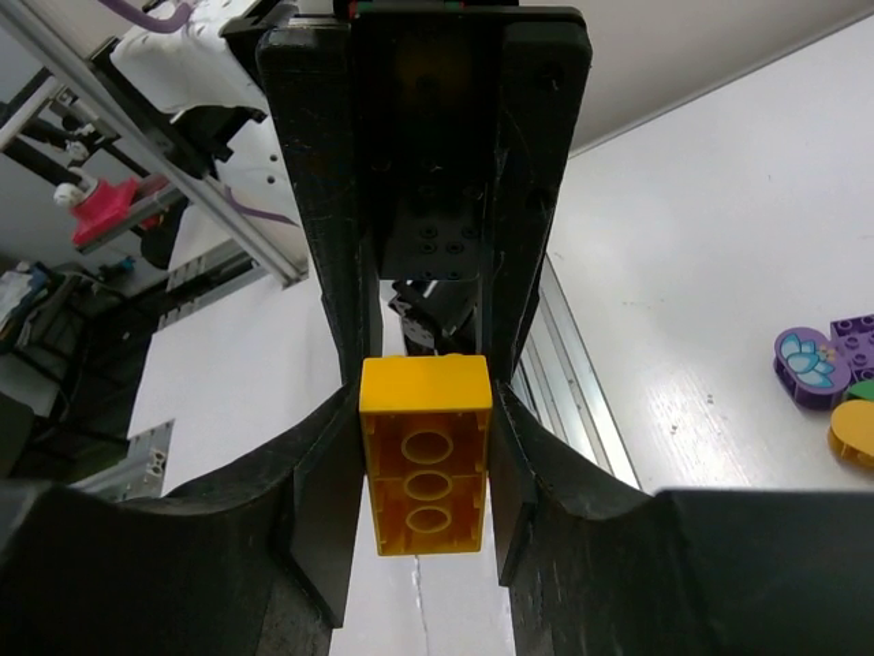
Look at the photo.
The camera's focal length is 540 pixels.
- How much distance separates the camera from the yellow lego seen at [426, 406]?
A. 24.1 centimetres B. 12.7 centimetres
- B
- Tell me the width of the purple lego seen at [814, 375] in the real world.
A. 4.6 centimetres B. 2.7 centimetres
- A
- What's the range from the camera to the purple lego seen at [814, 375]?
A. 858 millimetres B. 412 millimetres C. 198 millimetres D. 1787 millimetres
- B
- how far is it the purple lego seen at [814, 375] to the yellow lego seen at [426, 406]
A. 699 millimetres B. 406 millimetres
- B
